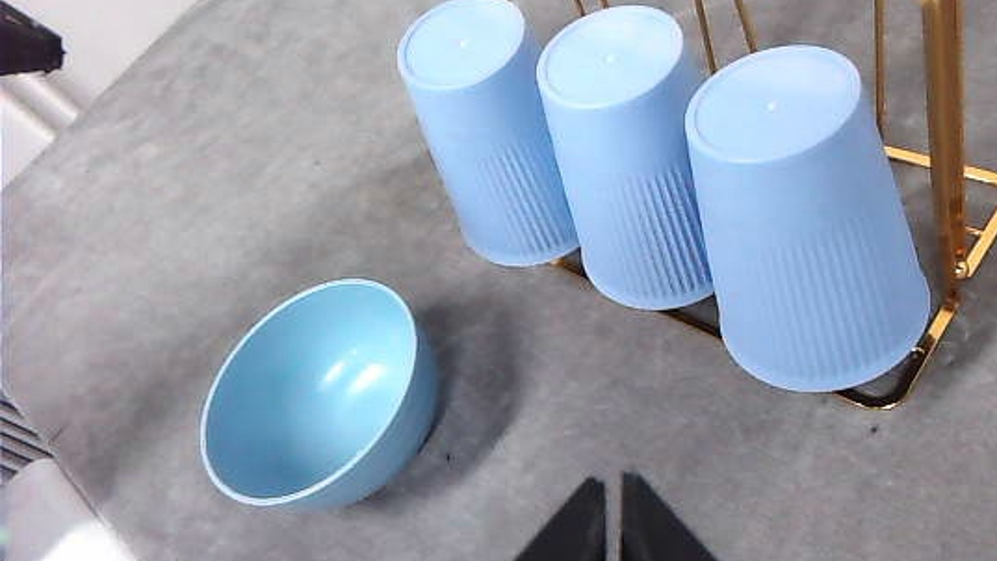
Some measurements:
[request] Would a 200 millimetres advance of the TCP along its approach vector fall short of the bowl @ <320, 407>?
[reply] Yes.
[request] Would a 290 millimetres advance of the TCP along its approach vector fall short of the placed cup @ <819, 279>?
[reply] No.
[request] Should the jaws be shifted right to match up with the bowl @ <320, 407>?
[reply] No.
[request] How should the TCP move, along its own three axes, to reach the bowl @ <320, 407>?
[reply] Left 156 millimetres / down 144 millimetres / forward 298 millimetres.
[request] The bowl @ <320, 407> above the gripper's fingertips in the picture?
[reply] Yes.
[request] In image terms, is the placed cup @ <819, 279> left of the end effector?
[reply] No.
